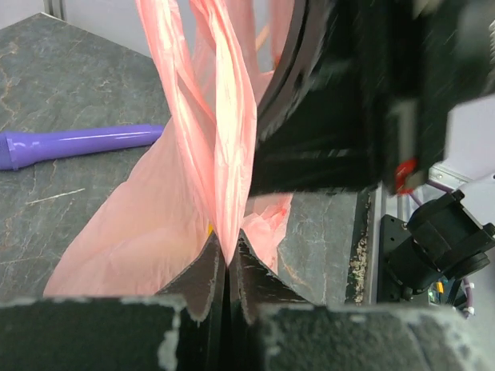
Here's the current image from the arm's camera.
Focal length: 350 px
**distance from camera to the purple cylinder located at <72, 146>, in cm? Round it. Digits only.**
46

**Left/right offset of the purple cylinder located at <72, 146> with respect to the end effector, in cm? Round it.**
21 to the left

